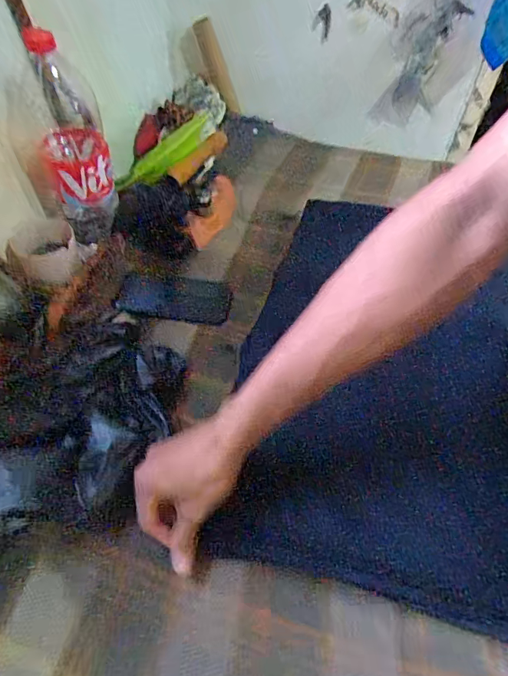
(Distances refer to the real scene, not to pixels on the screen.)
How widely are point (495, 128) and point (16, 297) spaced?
1.749 ft

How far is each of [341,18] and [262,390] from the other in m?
0.784

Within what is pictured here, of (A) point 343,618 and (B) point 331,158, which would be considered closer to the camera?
(A) point 343,618

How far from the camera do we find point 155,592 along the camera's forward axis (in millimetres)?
409

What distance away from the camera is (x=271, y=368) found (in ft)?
1.161

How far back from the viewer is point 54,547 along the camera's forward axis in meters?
0.420

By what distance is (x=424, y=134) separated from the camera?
3.140 feet

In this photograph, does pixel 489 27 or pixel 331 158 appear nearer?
pixel 489 27

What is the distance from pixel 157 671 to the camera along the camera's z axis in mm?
372

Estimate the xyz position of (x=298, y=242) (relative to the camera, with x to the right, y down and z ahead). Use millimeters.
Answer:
(73, -158, 710)

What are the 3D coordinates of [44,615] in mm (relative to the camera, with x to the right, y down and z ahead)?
(-193, 256, 395)

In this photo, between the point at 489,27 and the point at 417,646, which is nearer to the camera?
the point at 417,646

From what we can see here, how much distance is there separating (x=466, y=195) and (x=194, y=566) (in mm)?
381

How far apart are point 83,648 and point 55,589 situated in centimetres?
5.8

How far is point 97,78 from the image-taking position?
962mm

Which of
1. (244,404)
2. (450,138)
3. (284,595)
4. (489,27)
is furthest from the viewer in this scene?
(450,138)

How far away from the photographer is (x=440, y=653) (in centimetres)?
37.7

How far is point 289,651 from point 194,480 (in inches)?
7.08

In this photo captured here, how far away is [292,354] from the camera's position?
13.68 inches

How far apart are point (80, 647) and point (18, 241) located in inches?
20.35

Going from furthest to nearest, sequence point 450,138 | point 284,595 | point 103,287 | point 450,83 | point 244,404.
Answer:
1. point 450,138
2. point 450,83
3. point 103,287
4. point 284,595
5. point 244,404

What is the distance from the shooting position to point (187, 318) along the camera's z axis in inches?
25.24

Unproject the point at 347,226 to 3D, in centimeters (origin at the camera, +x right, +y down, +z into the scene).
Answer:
(15.2, -18.2, 69.9)
